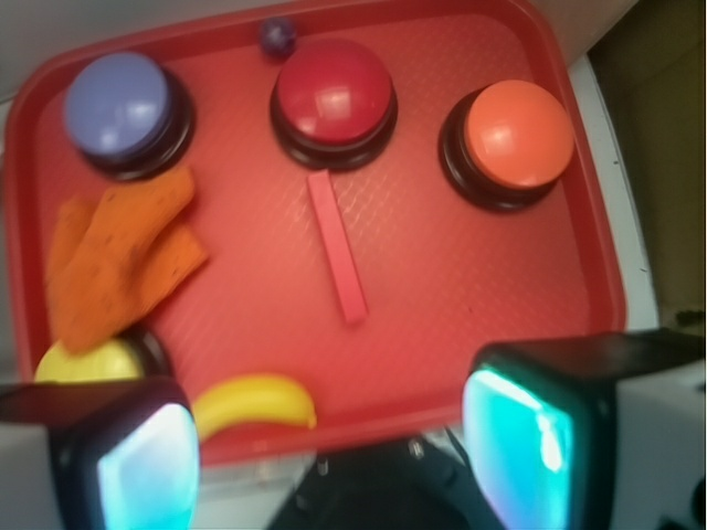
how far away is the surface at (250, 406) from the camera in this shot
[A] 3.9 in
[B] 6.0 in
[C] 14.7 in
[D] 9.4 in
[D] 9.4 in
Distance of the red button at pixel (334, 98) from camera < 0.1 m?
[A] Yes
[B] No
[B] No
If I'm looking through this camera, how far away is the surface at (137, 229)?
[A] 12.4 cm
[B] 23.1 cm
[B] 23.1 cm
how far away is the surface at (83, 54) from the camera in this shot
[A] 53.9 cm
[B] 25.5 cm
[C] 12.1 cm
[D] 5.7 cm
[B] 25.5 cm
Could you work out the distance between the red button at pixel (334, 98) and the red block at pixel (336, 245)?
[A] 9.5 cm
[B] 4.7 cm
[A] 9.5 cm
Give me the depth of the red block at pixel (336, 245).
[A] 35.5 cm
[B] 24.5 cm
[B] 24.5 cm
